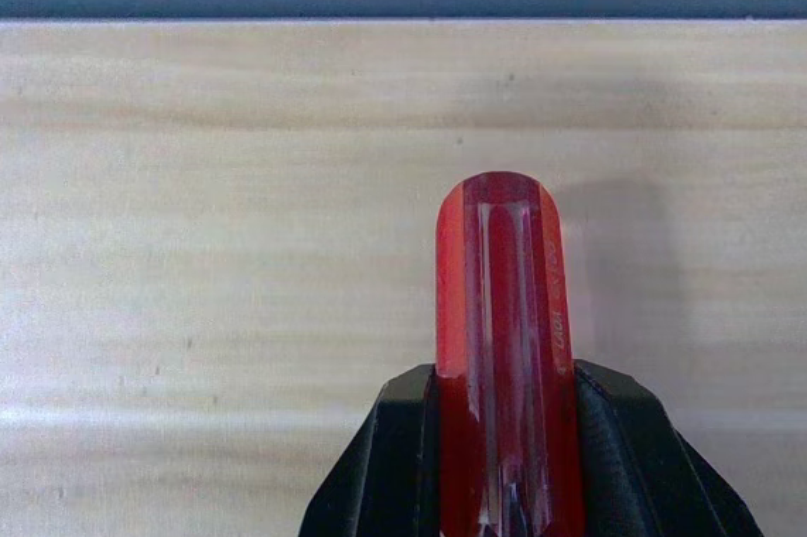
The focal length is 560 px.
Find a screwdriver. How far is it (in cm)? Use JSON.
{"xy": [506, 414], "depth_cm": 8.3}
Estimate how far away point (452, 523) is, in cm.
8.3
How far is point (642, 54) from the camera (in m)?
0.141
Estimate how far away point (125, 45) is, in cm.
14.8
